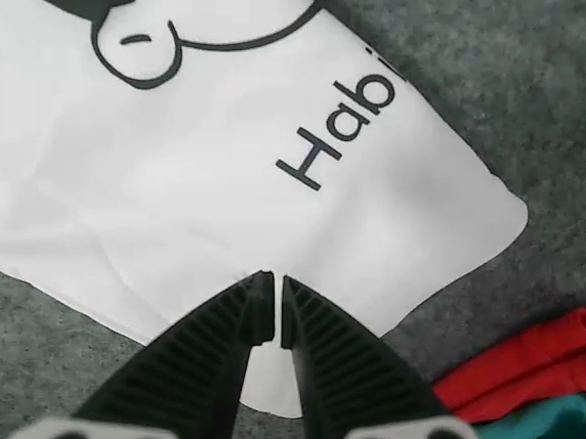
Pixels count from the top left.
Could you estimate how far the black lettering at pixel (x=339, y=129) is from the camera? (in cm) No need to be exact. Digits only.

16

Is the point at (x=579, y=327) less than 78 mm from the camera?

No.

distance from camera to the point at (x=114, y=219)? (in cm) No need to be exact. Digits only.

18

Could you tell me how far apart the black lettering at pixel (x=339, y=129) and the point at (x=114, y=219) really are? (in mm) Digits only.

94

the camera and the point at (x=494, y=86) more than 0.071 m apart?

Yes.

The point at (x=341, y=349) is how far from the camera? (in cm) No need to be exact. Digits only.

10

